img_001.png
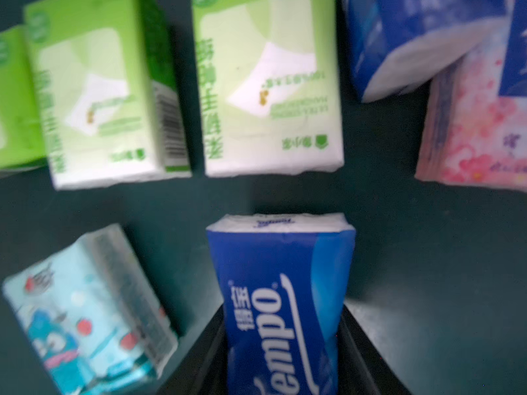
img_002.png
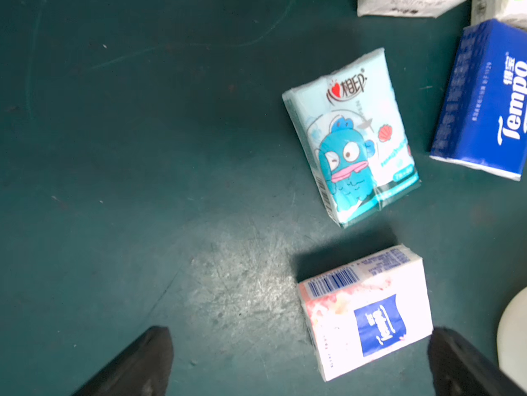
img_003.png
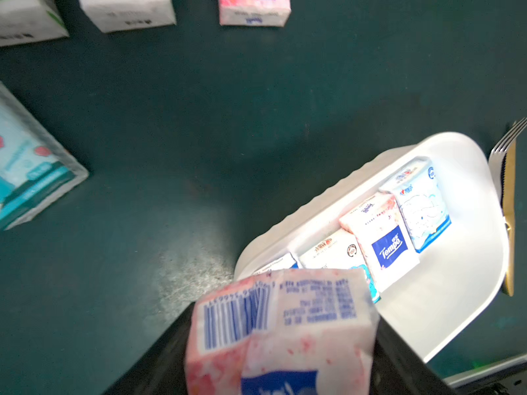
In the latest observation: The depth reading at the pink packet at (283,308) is 6.6 centimetres.
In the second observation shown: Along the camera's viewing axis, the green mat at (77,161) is 15.2 centimetres out.
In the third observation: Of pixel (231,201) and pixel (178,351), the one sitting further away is pixel (231,201).
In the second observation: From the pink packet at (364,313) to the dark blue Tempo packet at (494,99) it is 13.1 centimetres.
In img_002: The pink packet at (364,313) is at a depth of 15.4 centimetres.
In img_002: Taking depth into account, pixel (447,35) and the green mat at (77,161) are 21.4 centimetres apart.
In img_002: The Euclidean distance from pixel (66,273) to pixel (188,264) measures 6.0 centimetres.
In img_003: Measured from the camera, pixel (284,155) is 19.9 centimetres away.
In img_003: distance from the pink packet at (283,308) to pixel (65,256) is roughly 19.6 centimetres
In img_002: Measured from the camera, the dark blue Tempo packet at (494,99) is 13.5 centimetres away.
